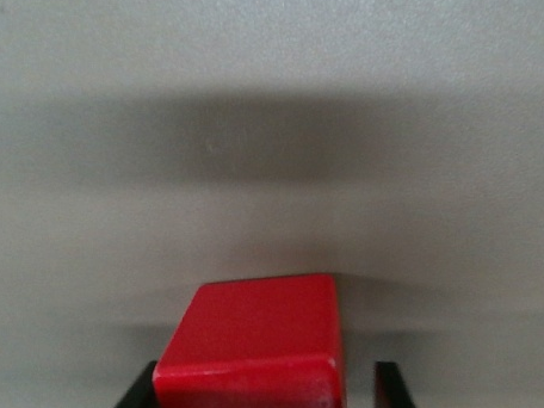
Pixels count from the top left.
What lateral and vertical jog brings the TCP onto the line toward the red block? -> Left: 3 mm / up: 23 mm
